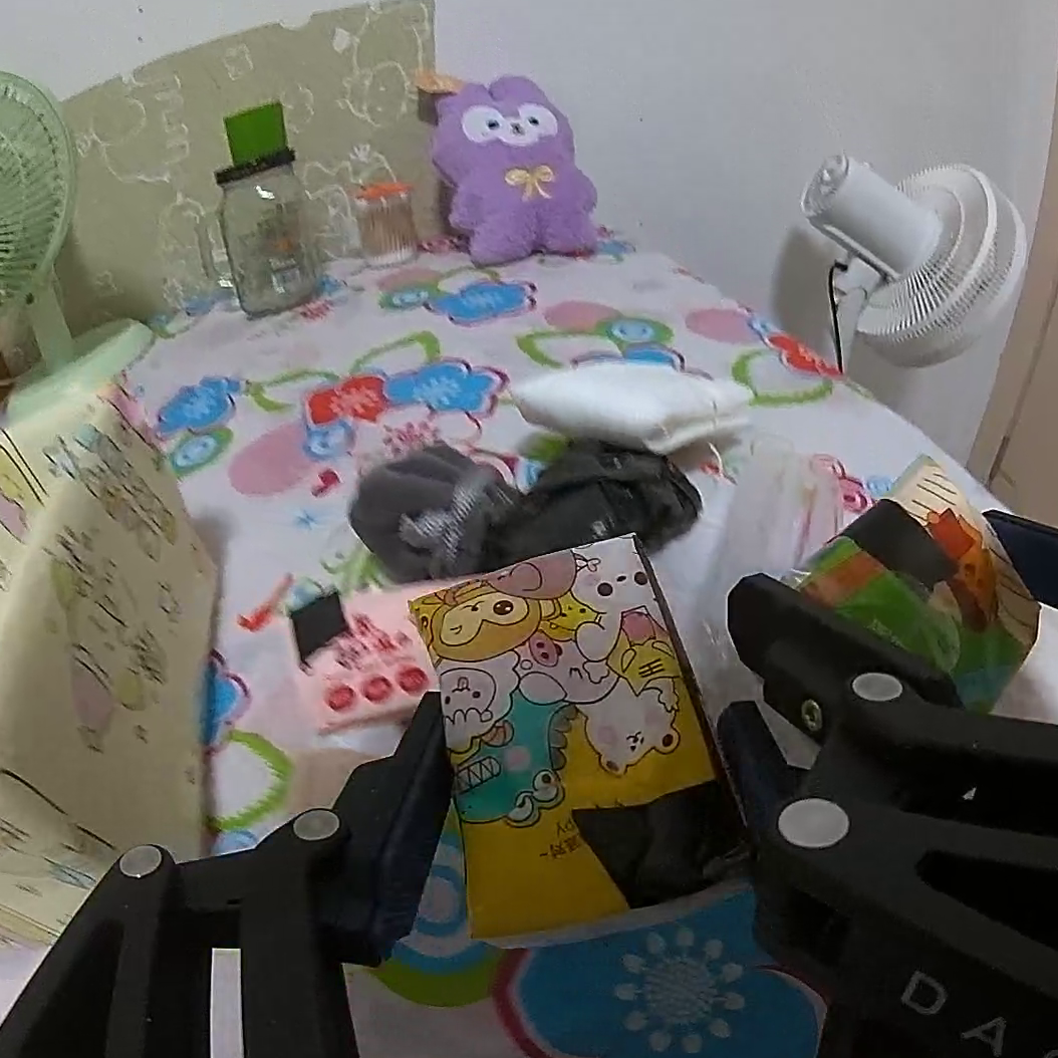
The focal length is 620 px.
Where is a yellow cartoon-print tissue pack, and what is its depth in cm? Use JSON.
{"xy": [568, 703], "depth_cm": 10.4}
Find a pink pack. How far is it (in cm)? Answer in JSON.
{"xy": [366, 663], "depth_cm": 16.9}
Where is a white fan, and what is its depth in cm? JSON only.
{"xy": [910, 250], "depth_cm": 59.6}
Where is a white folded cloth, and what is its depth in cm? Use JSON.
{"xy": [627, 406], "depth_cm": 21.4}
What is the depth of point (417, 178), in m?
0.553
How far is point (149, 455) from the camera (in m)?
0.175
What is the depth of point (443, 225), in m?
0.598
